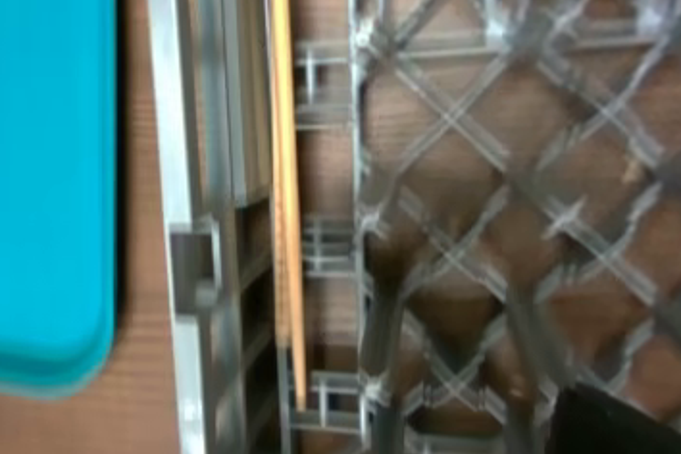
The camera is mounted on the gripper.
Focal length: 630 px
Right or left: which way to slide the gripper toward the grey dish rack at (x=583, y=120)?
right
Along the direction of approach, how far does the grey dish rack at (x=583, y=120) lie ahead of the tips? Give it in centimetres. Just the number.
16.1
